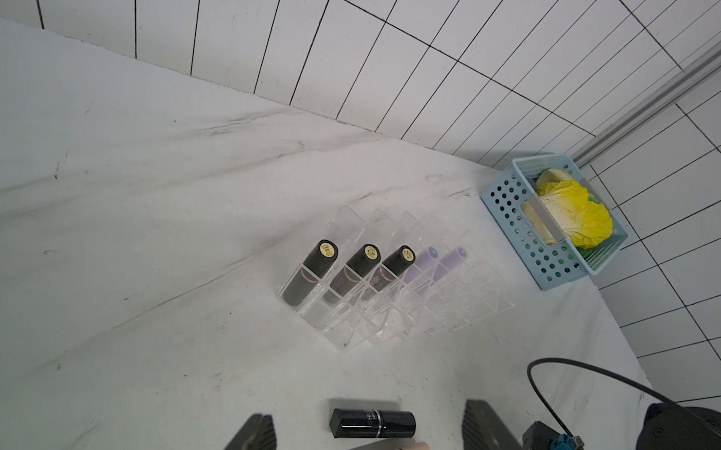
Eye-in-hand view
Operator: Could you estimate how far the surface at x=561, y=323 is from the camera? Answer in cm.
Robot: 51.7 cm.
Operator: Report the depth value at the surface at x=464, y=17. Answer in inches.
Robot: 17.3 in.
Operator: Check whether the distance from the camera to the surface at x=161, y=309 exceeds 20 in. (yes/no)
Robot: No.
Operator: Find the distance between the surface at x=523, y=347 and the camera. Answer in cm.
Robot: 43.7 cm.
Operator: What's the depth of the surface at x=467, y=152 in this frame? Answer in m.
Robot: 0.662 m.
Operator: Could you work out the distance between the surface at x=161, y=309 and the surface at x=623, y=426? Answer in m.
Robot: 0.627 m.
